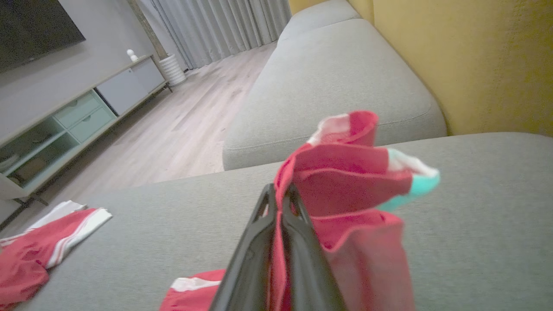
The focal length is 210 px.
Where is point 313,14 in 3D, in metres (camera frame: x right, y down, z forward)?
(0.290, -1.242, 1.640)

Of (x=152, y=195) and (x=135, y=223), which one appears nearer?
(x=135, y=223)

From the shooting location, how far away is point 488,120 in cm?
38.2

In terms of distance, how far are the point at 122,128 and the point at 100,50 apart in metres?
0.926

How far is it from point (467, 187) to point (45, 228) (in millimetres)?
747

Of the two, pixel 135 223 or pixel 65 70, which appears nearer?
pixel 135 223

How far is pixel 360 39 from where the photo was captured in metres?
0.839

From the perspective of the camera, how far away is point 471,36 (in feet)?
1.163

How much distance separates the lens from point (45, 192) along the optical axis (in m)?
1.741

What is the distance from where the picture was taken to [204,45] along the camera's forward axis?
135.30 inches

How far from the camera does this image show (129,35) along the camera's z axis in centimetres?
273.5

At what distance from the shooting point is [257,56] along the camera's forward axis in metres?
2.836

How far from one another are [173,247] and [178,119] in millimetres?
1935

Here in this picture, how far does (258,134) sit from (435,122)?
405 millimetres

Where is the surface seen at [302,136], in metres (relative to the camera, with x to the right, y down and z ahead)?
(0.061, -0.088, 0.512)

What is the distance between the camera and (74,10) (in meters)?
2.103

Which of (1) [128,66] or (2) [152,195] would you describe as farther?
(1) [128,66]

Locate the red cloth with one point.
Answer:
[345,172]
